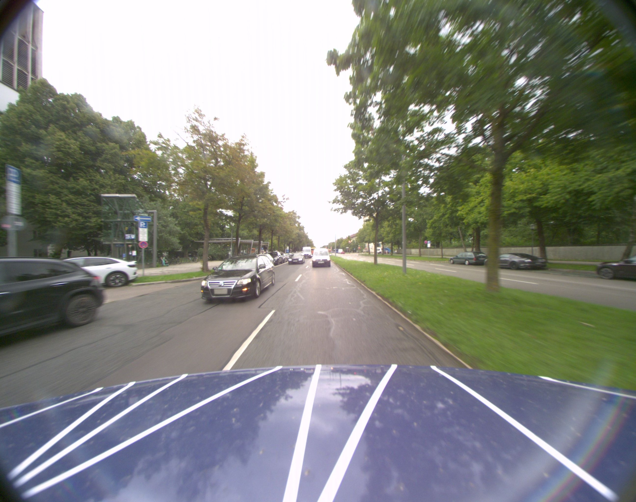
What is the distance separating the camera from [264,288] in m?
8.57

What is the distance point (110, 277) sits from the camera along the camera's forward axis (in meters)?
11.2

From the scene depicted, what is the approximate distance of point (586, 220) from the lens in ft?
84.0

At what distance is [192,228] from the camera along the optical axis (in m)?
40.5

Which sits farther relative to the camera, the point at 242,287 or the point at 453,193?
the point at 453,193

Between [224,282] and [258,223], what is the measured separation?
73.9ft

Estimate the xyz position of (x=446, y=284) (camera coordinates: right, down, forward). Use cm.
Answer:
(505, 124, 888)

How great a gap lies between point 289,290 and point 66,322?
6.37 meters

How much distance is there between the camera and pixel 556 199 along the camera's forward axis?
1453 centimetres

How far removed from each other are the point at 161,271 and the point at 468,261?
30.1 meters

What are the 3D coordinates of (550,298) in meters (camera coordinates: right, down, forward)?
(7.70, 1.49, 7.43)

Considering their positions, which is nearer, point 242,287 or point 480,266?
point 242,287

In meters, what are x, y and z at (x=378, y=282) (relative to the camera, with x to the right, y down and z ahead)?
(2.62, 1.27, 9.94)

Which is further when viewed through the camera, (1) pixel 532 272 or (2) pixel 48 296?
(1) pixel 532 272

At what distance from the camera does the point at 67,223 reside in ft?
70.4

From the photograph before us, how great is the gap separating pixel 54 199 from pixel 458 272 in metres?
35.2

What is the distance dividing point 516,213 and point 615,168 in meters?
7.57

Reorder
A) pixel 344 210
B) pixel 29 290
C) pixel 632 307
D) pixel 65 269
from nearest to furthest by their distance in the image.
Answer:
1. pixel 29 290
2. pixel 65 269
3. pixel 632 307
4. pixel 344 210

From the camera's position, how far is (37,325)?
4.32 metres

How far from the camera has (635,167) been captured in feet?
37.1

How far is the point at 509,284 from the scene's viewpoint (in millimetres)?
10325

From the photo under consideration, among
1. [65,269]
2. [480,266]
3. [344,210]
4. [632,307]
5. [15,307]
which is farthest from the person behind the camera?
[480,266]

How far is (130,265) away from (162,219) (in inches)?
701
